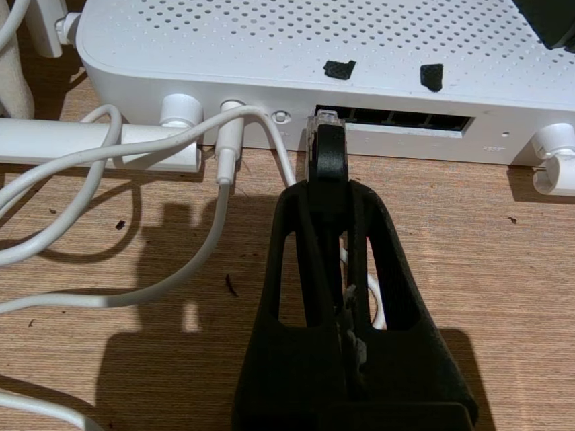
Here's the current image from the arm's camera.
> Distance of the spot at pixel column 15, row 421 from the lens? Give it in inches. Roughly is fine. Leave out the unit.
5
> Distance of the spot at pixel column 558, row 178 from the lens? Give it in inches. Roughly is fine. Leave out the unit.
6
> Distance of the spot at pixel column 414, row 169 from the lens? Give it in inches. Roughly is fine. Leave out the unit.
7
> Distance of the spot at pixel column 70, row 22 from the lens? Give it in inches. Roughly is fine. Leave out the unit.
6
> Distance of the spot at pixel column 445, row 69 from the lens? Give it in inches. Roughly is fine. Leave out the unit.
6
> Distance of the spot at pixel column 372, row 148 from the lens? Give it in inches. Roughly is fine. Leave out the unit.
6
